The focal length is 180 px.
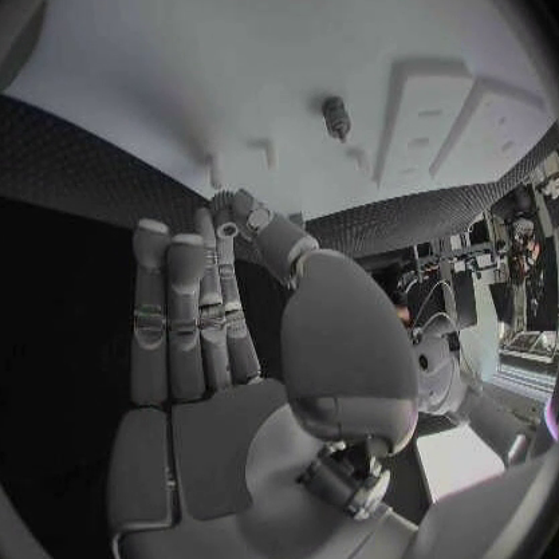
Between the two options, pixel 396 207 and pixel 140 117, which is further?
pixel 396 207

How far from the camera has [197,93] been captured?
0.214ft

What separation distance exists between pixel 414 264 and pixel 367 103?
1.302 m

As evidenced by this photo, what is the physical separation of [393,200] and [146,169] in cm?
28.6

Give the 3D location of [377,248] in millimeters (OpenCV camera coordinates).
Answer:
(304, -75, 515)

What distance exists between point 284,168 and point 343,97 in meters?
0.067

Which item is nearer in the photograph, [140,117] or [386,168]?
[140,117]

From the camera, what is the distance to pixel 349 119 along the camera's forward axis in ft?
0.268

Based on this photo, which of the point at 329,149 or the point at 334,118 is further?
the point at 329,149

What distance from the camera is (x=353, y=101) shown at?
82 mm

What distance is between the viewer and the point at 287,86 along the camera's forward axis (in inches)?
2.86

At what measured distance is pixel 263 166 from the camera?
13.2cm

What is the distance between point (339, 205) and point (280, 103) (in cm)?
15.5

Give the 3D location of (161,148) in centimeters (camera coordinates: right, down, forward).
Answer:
(-7.5, -6.8, 8.8)

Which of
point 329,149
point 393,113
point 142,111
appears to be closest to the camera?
point 142,111

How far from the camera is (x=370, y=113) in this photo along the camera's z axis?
89mm

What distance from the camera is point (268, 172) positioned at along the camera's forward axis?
0.139m

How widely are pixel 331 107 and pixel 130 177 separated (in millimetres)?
152

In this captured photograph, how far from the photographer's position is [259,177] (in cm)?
14.4

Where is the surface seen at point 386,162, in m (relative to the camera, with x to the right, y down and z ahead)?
(0.092, -0.078, 0.127)

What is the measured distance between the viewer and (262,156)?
0.395ft

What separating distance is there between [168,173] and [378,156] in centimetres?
17.2

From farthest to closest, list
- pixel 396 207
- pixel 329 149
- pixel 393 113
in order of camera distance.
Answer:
pixel 396 207
pixel 329 149
pixel 393 113
